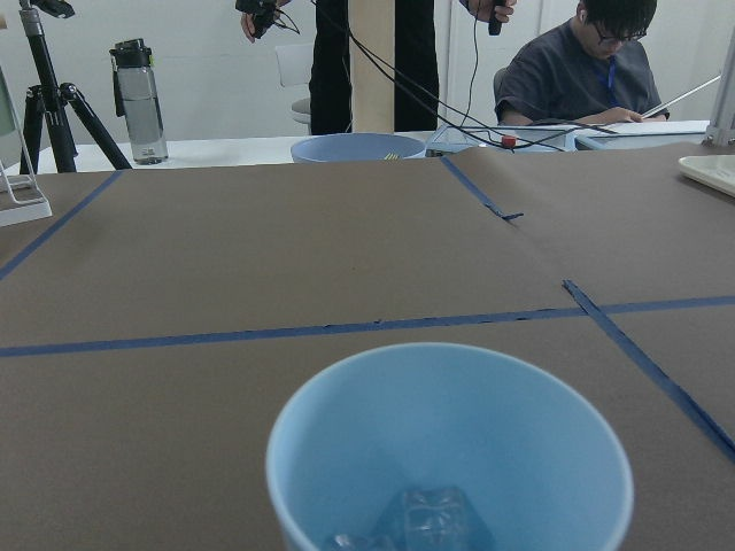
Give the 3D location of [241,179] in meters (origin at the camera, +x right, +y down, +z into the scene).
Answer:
(-0.146, -0.114, 0.615)

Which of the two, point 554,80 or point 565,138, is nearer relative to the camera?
point 565,138

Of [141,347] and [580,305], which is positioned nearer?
[141,347]

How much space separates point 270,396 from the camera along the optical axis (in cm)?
26.9

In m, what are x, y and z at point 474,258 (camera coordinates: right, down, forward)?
(0.082, -0.015, 0.412)

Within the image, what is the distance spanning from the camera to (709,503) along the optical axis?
20.6 centimetres

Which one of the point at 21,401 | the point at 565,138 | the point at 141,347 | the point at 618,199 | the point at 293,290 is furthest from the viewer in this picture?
the point at 565,138

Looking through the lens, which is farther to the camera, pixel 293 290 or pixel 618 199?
pixel 618 199

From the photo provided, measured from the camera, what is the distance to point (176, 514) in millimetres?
207

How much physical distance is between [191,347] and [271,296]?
0.071 meters

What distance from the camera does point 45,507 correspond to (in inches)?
8.27

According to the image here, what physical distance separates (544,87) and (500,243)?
1.319 m

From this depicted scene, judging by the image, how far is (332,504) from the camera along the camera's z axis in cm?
17.5

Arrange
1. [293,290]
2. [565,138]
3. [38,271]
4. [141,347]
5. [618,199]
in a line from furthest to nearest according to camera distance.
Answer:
[565,138]
[618,199]
[38,271]
[293,290]
[141,347]

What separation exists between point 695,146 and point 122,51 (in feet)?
3.186

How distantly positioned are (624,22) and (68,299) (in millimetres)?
1574

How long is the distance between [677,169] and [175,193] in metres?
0.573

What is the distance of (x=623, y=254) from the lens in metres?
0.415

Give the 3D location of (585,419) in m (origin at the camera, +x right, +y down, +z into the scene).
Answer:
(0.062, 0.041, 0.154)

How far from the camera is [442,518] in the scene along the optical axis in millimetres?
179

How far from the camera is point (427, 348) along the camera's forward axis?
17.5cm

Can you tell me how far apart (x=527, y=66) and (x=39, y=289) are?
1537mm

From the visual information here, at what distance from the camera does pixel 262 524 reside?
0.202 m
